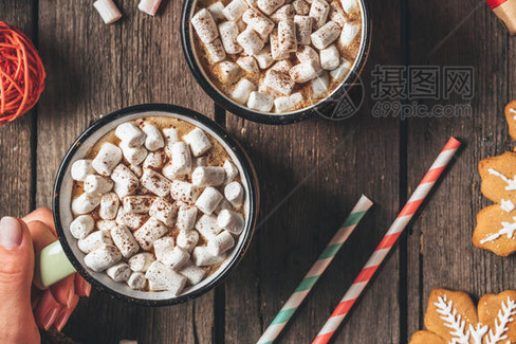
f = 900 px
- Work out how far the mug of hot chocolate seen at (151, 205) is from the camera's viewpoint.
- Roughly 38.3 cm from the viewpoint.
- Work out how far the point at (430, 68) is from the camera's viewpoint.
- Roughly 43.9 cm from the viewpoint.
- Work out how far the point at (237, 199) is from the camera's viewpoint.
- Roughly 38.6 cm from the viewpoint.
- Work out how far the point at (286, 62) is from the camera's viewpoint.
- Roughly 38.8 cm from the viewpoint.
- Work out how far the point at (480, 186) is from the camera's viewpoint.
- Roughly 44.0 cm from the viewpoint.
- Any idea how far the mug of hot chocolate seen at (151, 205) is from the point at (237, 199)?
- Best guess: 3.6 cm.
